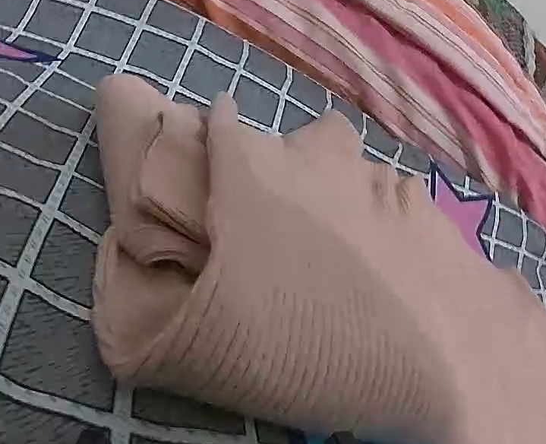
Q1. What is the depth value of the folded beige garment seen at (x=324, y=281)? Round it.
A1. 6 in

Q2. nearer the camera? pixel (x=469, y=207) or pixel (x=2, y=399)
A2. Pixel (x=2, y=399)

Q3. Looking from the camera, how much further away is pixel (x=484, y=242) than pixel (x=147, y=187)? Round it.
A3. 11 in

Q4. camera to pixel (x=181, y=437) longer than camera to pixel (x=153, y=284)?
A4. No

Q5. So how far is pixel (x=469, y=207) from the folded beige garment seen at (x=324, y=281)? Round it.
A5. 13 in

Q6. Give me the depth of pixel (x=61, y=34). Round it.
A6. 12 in

